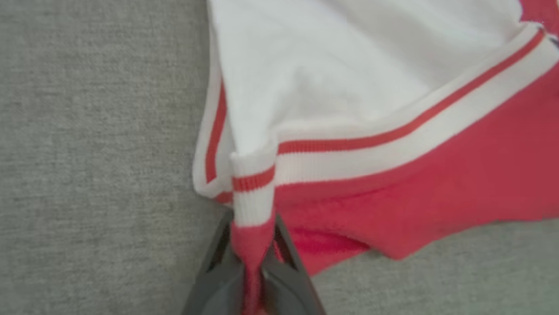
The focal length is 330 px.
**Please tell me the depth of the spot at pixel (x=190, y=42) as seen from the camera.**
118 mm

**Compare the spot at pixel (x=517, y=124) with the spot at pixel (x=36, y=35): which one is closer to the camera?**
the spot at pixel (x=36, y=35)

**Determine whether the spot at pixel (x=153, y=83) is located at a distance greater than 62 mm from the camera. Answer yes or no.**
yes

**Depth estimate for the spot at pixel (x=156, y=134), please.**
105 mm

**the camera and the spot at pixel (x=415, y=41) more than 280 mm apart? Answer yes or no.**
no

